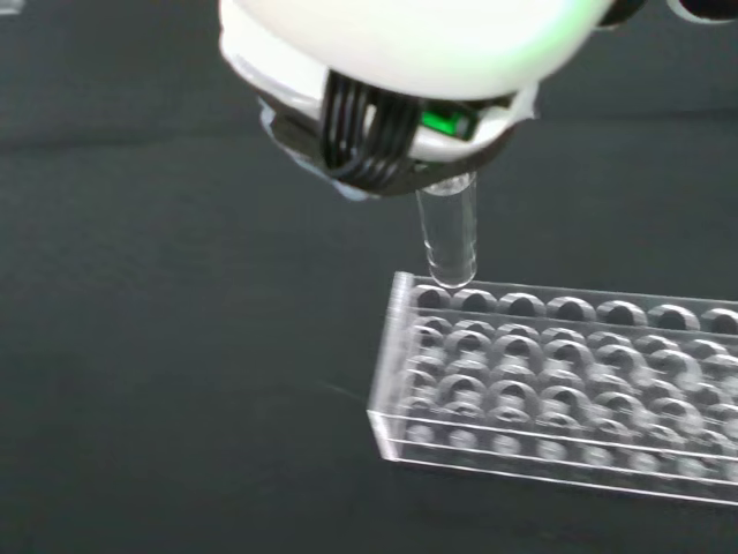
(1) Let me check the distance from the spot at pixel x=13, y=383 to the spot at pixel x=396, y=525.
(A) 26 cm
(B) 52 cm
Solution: (A)
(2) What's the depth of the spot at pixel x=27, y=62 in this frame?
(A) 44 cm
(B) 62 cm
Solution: (B)
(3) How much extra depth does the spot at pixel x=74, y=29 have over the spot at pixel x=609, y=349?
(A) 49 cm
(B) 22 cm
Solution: (B)
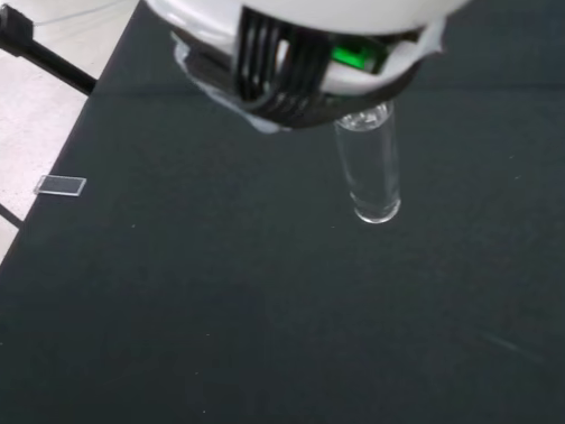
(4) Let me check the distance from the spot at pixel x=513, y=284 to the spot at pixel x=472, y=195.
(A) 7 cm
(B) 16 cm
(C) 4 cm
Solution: (A)
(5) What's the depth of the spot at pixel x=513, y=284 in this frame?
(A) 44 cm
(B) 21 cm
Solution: (A)
